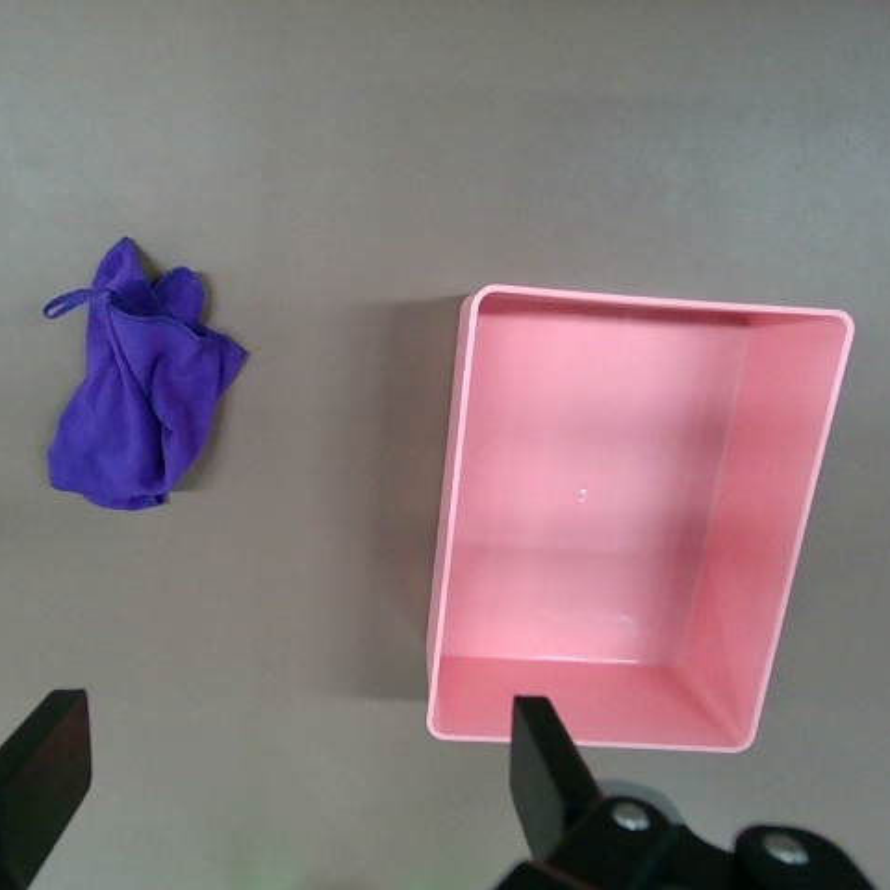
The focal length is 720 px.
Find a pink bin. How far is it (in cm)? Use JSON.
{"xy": [636, 436], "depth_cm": 56.2}
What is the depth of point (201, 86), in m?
0.496
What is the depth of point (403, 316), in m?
0.538
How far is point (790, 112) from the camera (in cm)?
50.4
